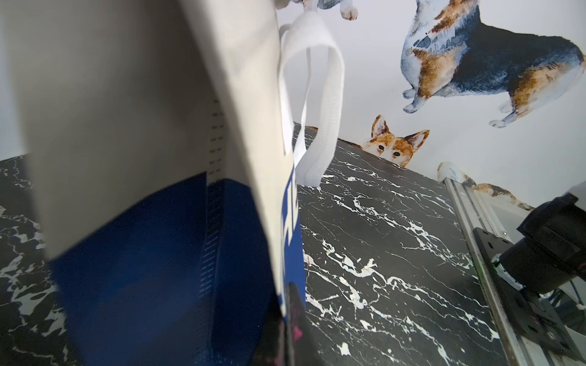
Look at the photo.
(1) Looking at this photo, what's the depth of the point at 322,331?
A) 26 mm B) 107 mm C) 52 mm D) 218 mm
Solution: D)
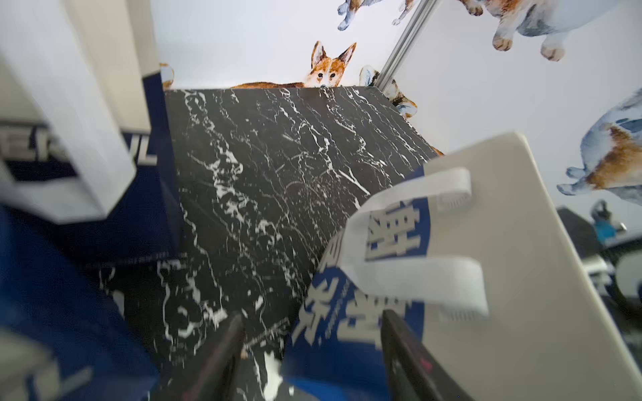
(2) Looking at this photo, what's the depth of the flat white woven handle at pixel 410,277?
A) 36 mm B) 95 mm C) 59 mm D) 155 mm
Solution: D)
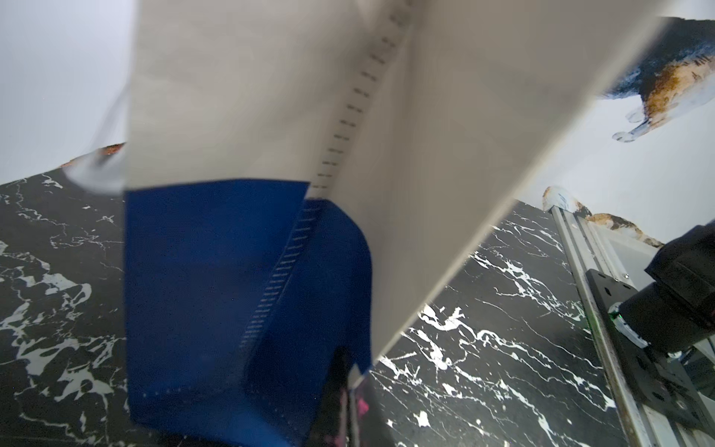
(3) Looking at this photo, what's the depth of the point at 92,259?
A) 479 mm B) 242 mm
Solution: B)
